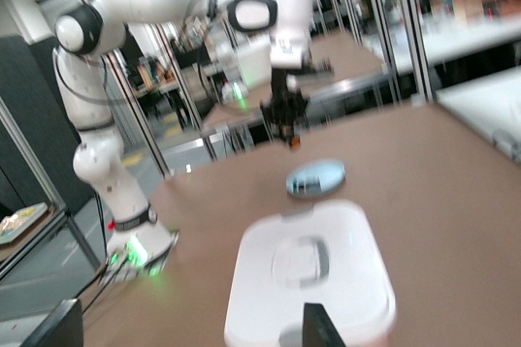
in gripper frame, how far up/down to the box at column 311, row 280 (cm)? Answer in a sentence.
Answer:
In the gripper's own frame, the vertical correction needed to align with the box at column 311, row 280 is 14.4 cm down.
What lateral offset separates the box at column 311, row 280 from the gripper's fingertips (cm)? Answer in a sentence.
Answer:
Compared with the fingertips, the box at column 311, row 280 sits off to the side by 15.0 cm to the right.
